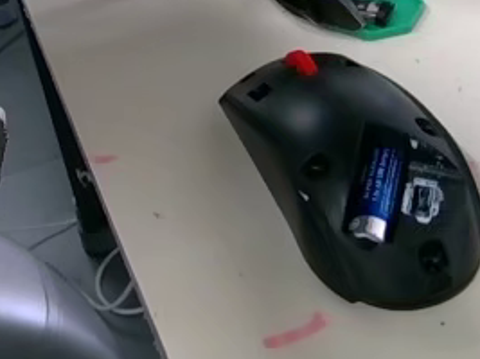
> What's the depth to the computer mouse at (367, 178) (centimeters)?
Maybe 21.4 cm.
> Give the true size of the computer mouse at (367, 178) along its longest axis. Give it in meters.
I'd say 0.096 m.
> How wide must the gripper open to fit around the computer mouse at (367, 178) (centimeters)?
I'd estimate 6.0 cm.
